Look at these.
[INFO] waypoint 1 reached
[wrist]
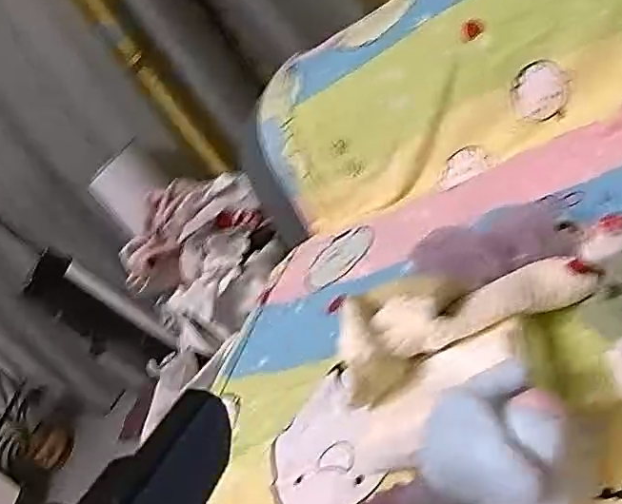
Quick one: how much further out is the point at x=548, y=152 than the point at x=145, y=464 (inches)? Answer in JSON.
{"value_in": 19.0}
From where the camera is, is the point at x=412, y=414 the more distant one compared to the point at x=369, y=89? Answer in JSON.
{"value": false}
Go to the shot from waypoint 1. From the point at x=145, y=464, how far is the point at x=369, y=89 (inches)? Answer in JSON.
{"value_in": 27.4}
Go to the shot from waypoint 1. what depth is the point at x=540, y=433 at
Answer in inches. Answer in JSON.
{"value_in": 9.7}
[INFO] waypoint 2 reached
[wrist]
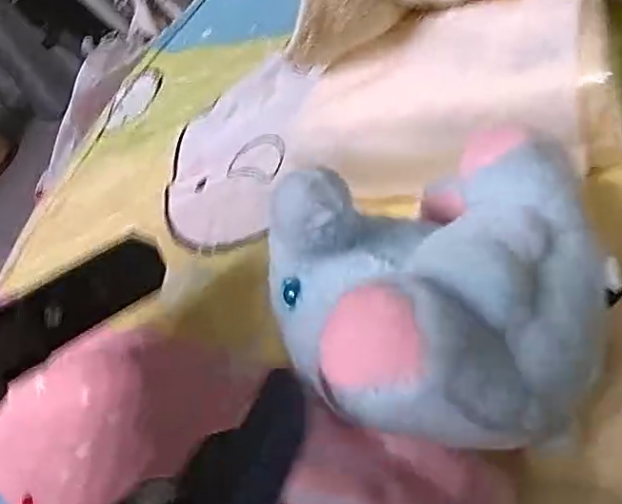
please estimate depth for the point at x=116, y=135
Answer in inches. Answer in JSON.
{"value_in": 17.9}
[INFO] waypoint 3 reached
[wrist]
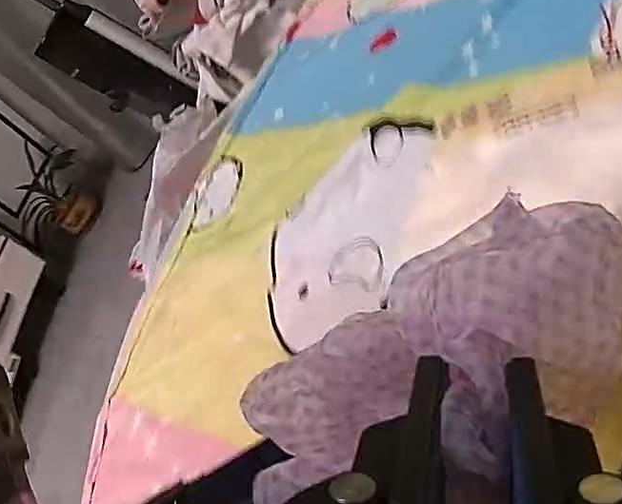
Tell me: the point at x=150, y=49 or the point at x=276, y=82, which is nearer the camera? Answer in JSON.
{"value": "point at x=276, y=82"}
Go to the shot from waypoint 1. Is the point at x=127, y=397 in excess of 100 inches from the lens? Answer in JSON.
{"value": false}
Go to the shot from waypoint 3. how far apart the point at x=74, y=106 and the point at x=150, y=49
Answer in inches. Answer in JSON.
{"value_in": 31.2}
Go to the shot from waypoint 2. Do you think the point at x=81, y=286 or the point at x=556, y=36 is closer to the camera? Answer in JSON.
{"value": "point at x=81, y=286"}
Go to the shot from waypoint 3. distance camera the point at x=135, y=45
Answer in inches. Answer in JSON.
{"value_in": 51.0}
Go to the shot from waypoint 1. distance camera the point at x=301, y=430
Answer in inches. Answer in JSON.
{"value_in": 20.5}
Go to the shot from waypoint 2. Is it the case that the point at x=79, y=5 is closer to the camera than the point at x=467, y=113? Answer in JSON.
{"value": false}
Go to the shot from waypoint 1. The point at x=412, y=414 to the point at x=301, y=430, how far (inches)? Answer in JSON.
{"value_in": 7.1}
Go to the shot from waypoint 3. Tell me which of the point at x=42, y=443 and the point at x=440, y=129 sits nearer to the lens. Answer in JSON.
{"value": "point at x=440, y=129"}
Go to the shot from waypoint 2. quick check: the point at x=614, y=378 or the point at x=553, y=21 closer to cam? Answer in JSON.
{"value": "point at x=614, y=378"}
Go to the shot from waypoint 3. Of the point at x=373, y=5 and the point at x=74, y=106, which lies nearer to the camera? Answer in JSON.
{"value": "point at x=373, y=5"}
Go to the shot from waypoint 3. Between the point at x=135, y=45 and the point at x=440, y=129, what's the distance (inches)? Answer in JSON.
{"value_in": 48.1}
